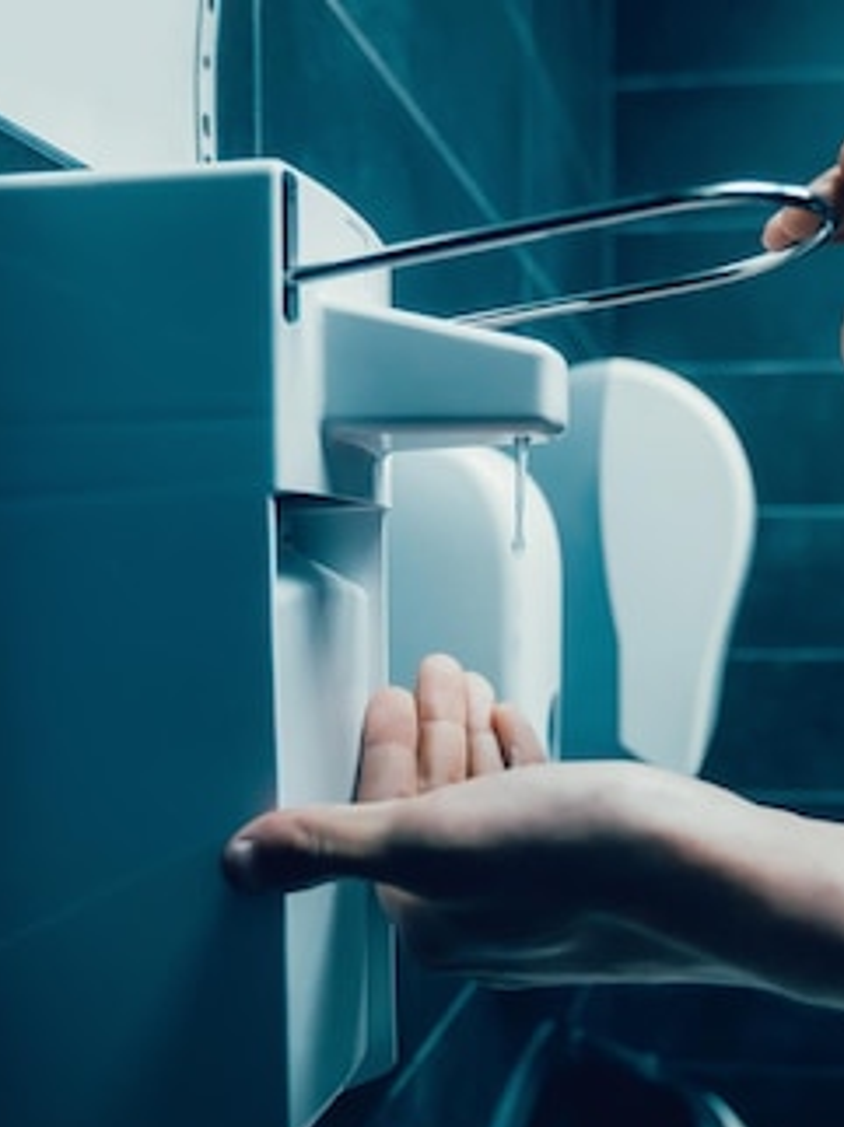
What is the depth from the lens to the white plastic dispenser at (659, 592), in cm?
110.4
